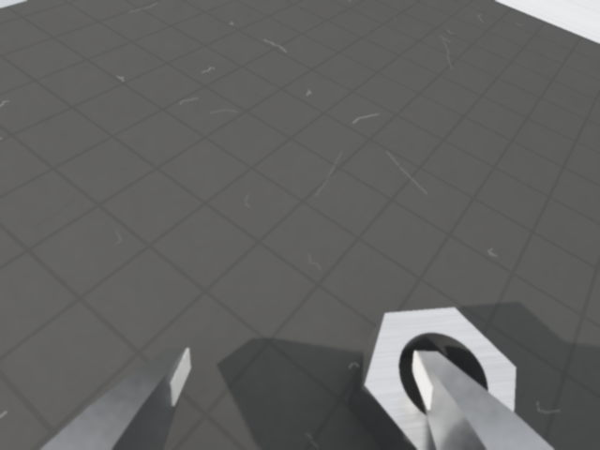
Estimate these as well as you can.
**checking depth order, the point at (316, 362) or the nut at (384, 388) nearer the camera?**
nut at (384, 388)

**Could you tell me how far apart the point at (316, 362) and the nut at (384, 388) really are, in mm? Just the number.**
28

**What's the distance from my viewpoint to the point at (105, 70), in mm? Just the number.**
206

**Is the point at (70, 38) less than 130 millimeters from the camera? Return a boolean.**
false

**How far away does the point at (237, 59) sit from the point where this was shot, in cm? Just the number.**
22.8

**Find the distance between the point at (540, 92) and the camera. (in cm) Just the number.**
25.0

